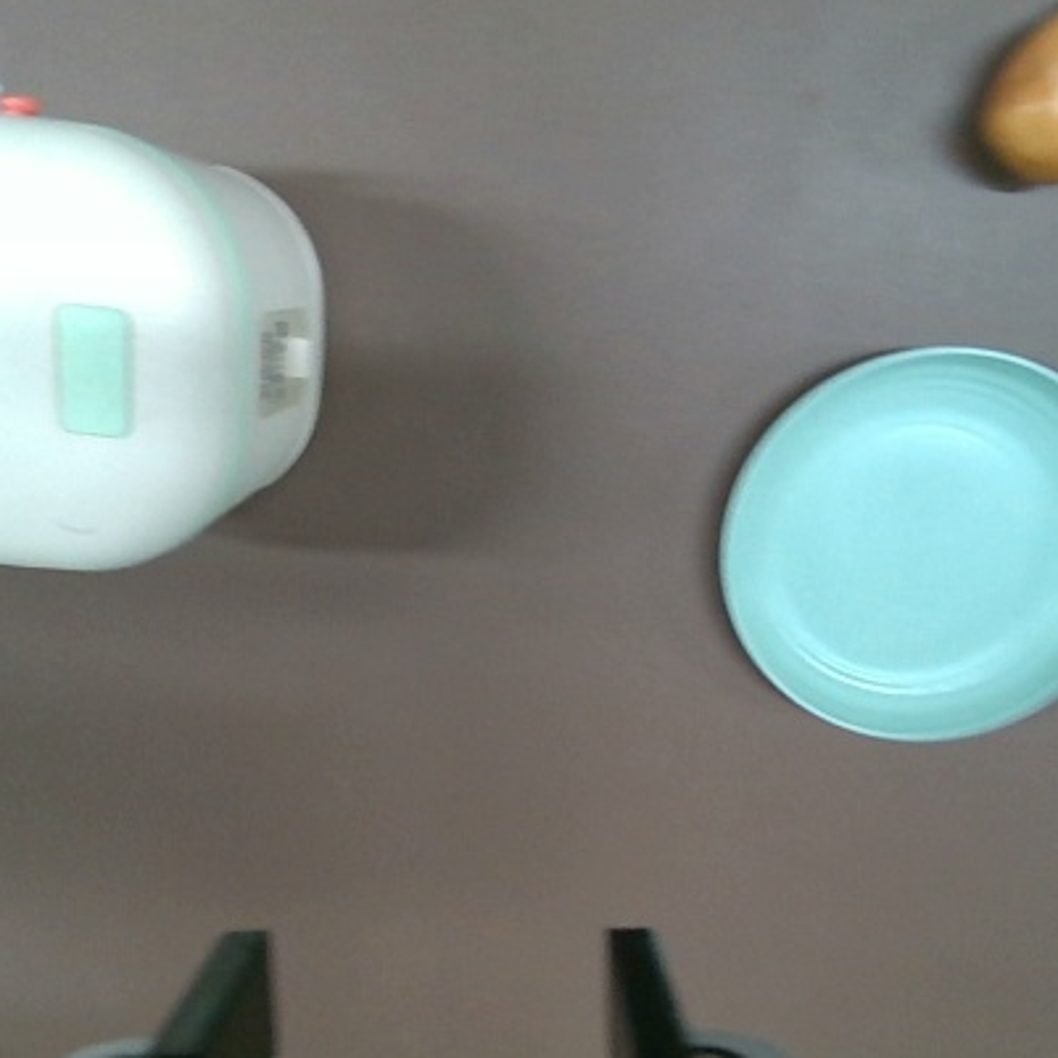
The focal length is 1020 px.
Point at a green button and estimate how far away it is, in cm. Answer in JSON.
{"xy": [91, 336], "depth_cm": 34.8}
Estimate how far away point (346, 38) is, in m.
0.479
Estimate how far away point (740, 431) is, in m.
0.512
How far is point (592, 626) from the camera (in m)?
0.551
